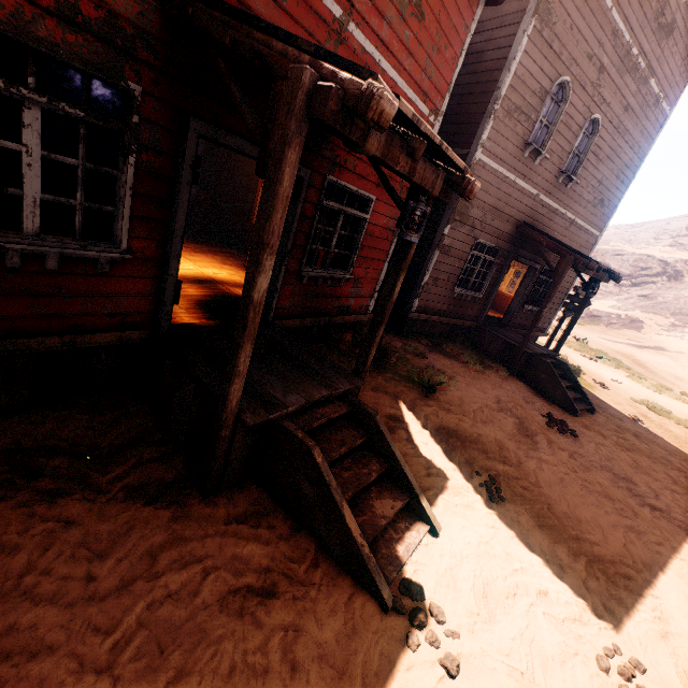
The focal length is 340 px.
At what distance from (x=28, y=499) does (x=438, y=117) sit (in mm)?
8023

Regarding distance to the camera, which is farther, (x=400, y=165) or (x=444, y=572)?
(x=444, y=572)

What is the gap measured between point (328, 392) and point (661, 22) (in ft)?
44.3

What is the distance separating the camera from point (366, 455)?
4.08 metres

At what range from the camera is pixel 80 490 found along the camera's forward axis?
118 inches

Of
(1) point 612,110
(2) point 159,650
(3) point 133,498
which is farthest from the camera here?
(1) point 612,110

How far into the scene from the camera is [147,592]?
248cm

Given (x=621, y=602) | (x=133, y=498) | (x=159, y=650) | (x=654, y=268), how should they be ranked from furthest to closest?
(x=654, y=268), (x=621, y=602), (x=133, y=498), (x=159, y=650)

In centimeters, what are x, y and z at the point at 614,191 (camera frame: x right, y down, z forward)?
(926, -521, 1178)

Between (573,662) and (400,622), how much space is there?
163 centimetres

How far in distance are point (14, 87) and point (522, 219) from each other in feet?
35.4

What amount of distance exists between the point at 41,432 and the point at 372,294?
6049 millimetres

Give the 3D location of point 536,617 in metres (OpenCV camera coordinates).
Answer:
(1.86, 2.64, 3.32)

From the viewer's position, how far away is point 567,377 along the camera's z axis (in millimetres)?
10242

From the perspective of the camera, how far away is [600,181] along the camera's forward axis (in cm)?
1105

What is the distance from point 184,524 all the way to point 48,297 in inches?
95.7

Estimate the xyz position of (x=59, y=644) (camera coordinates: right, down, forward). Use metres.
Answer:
(-1.74, 1.84, 2.10)

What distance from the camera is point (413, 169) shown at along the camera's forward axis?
3.08 metres

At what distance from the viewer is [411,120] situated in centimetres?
248

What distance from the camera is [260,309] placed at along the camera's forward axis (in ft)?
8.93

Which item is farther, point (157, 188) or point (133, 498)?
point (157, 188)

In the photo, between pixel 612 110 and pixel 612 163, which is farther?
pixel 612 163

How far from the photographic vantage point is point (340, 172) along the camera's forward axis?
209 inches
